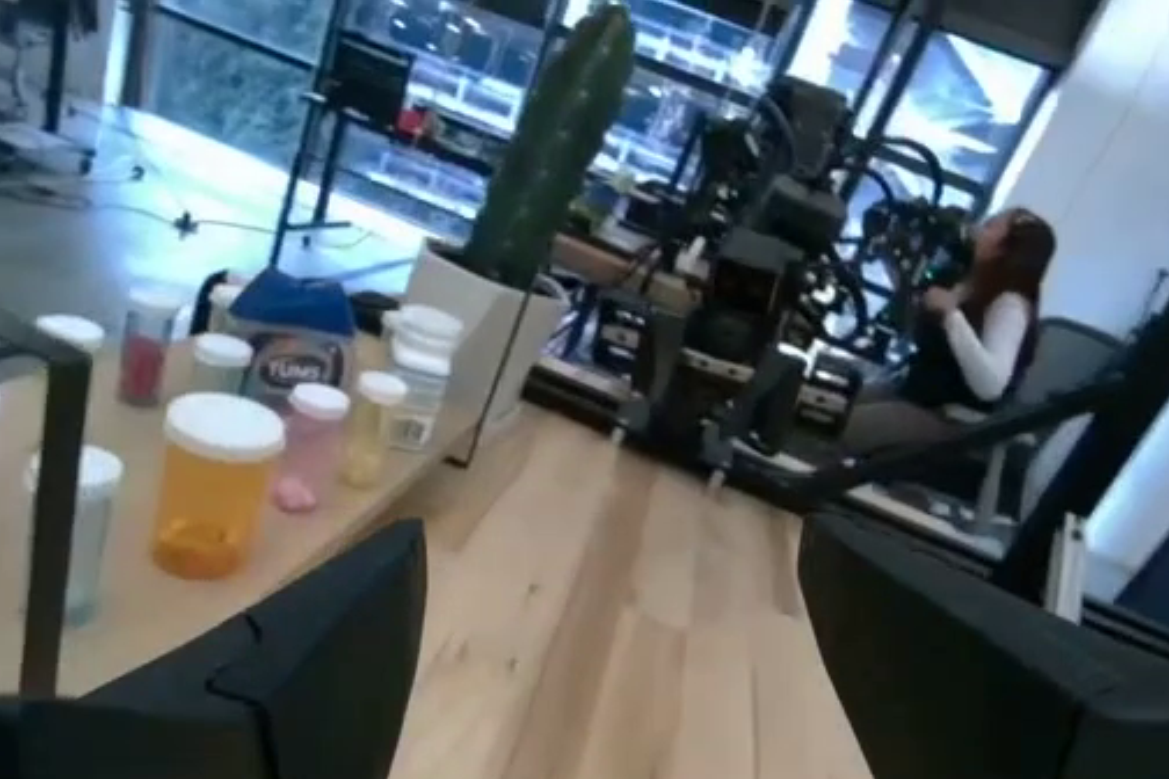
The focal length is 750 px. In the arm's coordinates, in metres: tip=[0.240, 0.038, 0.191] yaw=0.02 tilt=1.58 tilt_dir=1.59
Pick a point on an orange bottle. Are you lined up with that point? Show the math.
Orange bottle: pixel (212, 481)
Where the gripper would land if it went straight down: below the image
Offset right in the image ≈ -0.109 m
Offset up in the image ≈ 0.170 m
Image right, in the arm's axes = (cos(yaw), sin(yaw)) = (cos(0.02), sin(0.02)) = (1.000, 0.020)
Image up, in the arm's axes = (-sin(yaw), cos(yaw)) = (-0.020, 1.000)
Move = offset right × image right + offset up × image up = -0.109 × (1.000, 0.020) + 0.170 × (-0.020, 1.000) = (-0.112, 0.168) m
Goal = tip + move = (0.240, 0.038) + (-0.112, 0.168) = (0.128, 0.206) m
Length of the move = √((-0.112)² + 0.168²) = 0.202 m
Lined up (within 0.02 m)? 0.202 ≥ 0.02, so no
